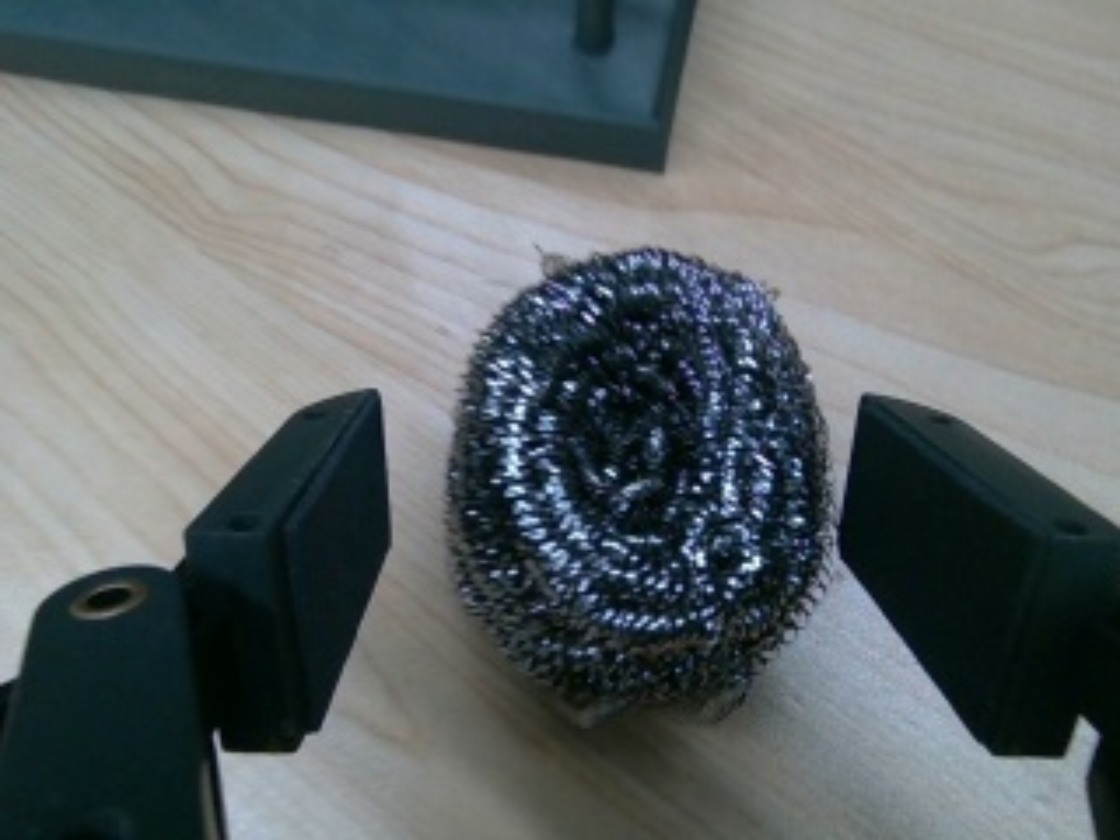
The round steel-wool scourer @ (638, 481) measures 4.9cm across.
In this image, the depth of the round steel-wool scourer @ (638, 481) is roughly 9.6cm.
